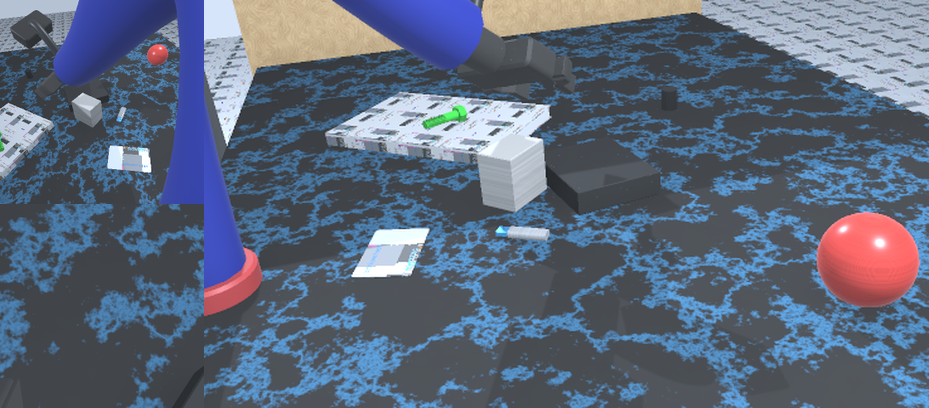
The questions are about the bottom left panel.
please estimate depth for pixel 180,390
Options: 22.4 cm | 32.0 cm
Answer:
22.4 cm
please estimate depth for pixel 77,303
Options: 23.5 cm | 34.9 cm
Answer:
23.5 cm
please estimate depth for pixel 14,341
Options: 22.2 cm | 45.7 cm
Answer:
22.2 cm
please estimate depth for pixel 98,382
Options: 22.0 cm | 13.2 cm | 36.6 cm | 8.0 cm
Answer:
22.0 cm
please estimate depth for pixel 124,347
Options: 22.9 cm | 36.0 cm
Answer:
22.9 cm
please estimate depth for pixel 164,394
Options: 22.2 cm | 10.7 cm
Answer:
22.2 cm
